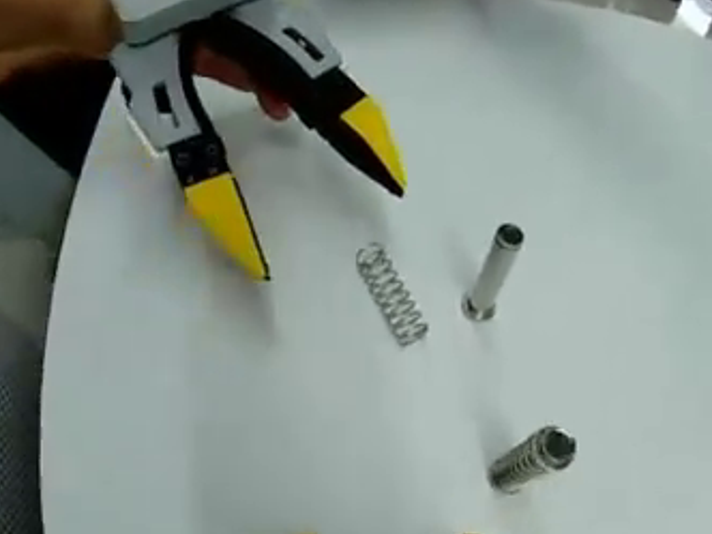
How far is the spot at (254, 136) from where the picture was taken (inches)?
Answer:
~11.7 in.
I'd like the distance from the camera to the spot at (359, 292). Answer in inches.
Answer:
~8.8 in.
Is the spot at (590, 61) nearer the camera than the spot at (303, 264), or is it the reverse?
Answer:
The spot at (303, 264).
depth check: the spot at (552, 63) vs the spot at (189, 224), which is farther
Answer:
The spot at (552, 63).
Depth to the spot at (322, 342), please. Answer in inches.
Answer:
~8.2 in.
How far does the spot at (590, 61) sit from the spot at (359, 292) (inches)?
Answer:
~15.0 in.
